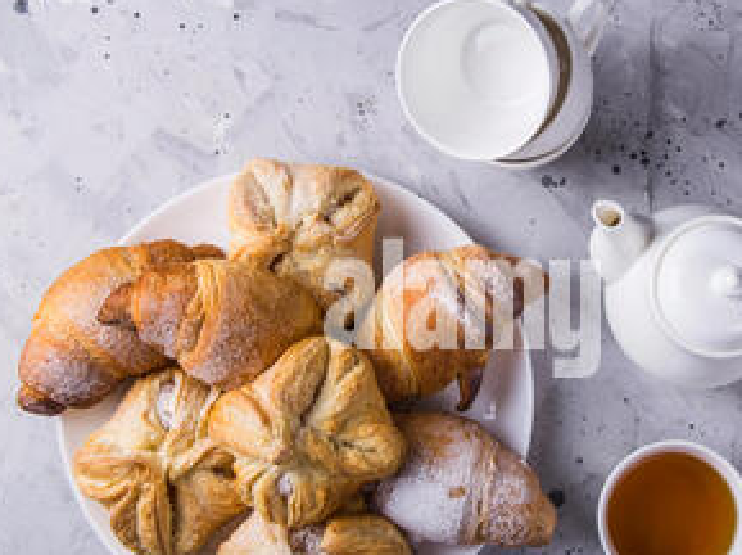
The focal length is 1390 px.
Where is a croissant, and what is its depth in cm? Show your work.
Position in the image: (216, 317)
Edges: (101, 309), (319, 327)
Apparent span = √((319 - 101)² + (327 - 309)²) = 219 px
Actual span ≈ 11.6 cm
Depth = focal length × actual span / apparent span = 1390 × 11.6 / 219 = 73.6 cm
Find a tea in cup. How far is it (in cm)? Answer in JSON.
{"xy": [679, 522], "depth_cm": 81.5}
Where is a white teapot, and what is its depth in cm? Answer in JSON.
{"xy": [704, 296], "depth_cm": 72.3}
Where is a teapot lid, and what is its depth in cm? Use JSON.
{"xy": [722, 286], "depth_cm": 70.7}
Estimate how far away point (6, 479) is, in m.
0.88
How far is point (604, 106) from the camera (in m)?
0.87
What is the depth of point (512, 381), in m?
0.81
